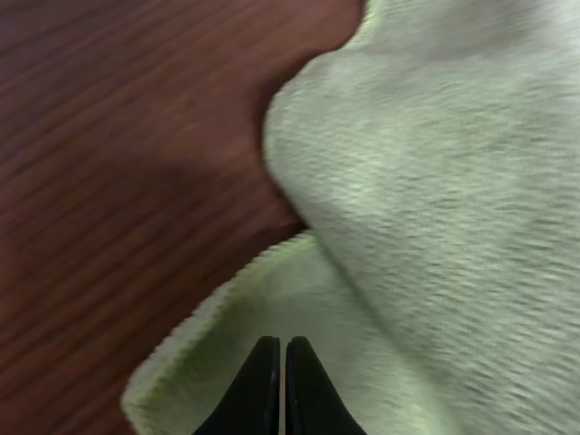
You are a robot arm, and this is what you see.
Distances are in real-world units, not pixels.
direct distance point (367,366)–point (538,337): 4.3 cm.
distance from camera to point (367,366): 10.3 cm.
point (88,129) / point (318,181) distance: 7.6 cm.
